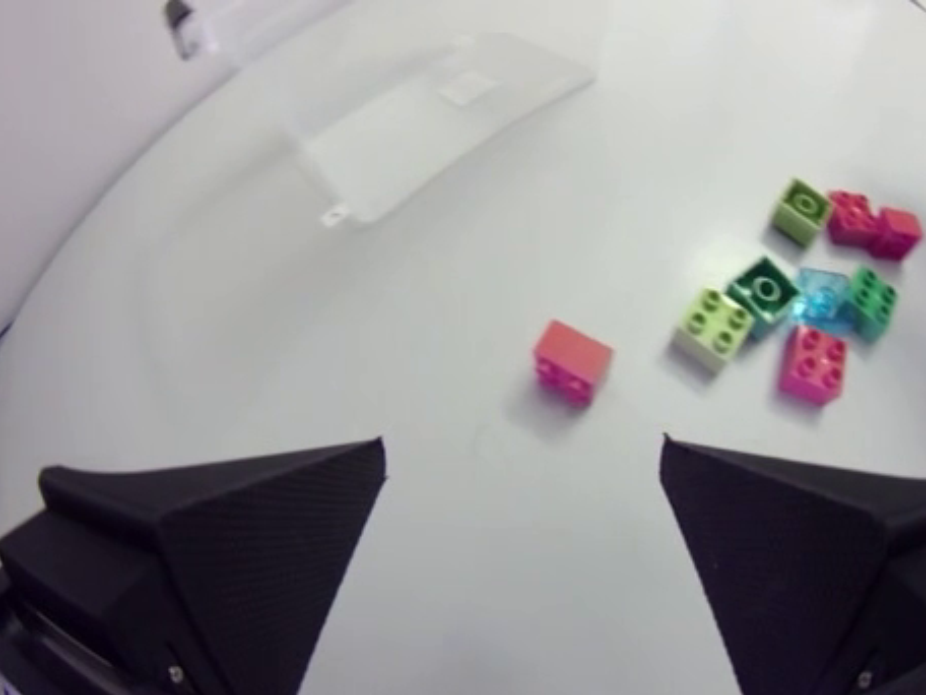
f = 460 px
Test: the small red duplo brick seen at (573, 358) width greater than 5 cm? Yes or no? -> no
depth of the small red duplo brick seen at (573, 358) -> The depth is 203 mm.
